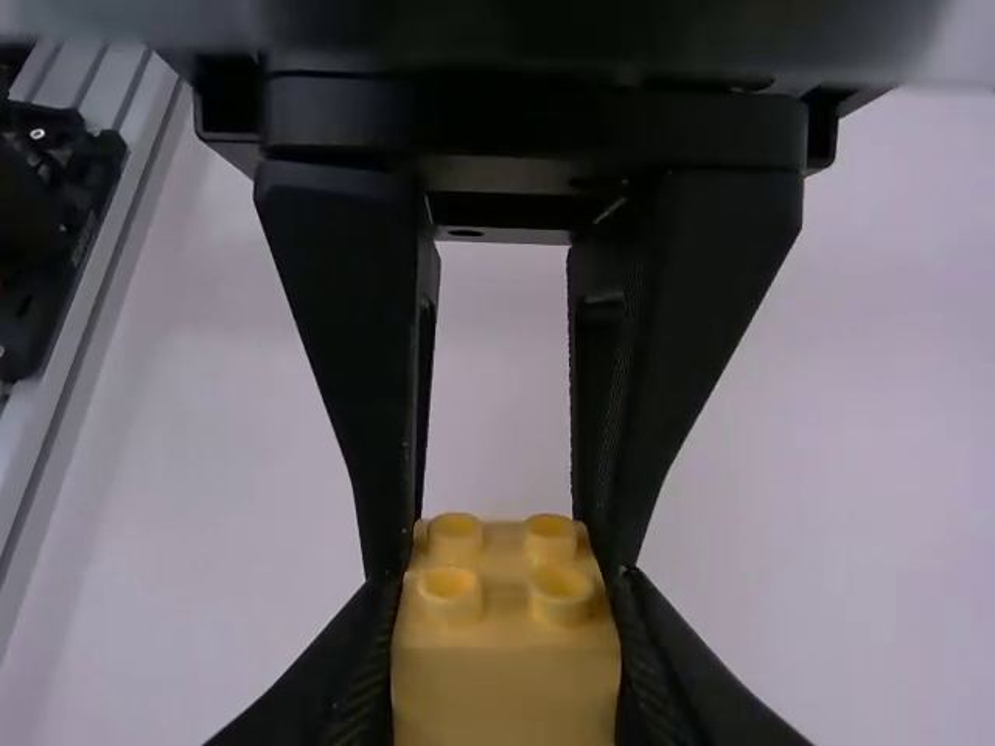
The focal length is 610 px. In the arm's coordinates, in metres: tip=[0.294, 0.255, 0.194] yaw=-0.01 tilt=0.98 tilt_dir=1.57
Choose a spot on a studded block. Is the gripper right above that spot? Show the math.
Studded block: at (506, 684)
Spot straight below the gripper: (503, 603)
Gap right in the image ≈ 0.000 m
Gap up in the image ≈ -0.012 m
Image right, in the arm's axes = (cos(yaw), sin(yaw)) = (cos(-0.01), sin(-0.01)) = (1.000, -0.010)
Image up, in the arm's axes = (-sin(yaw), cos(yaw)) = (0.010, 1.000)
Move = gap right · image right + gap up · image up = 0.000 · (1.000, -0.010) + (-0.012) · (0.010, 1.000) = (0.000, -0.012) m
Target = tip + move = (0.294, 0.255) + (0.000, -0.012) = (0.294, 0.243) m
Length of the move = √(0.000² + (-0.012)²) = 0.012 m
Lined up (within 0.02 m)? 0.012 < 0.02, so yes
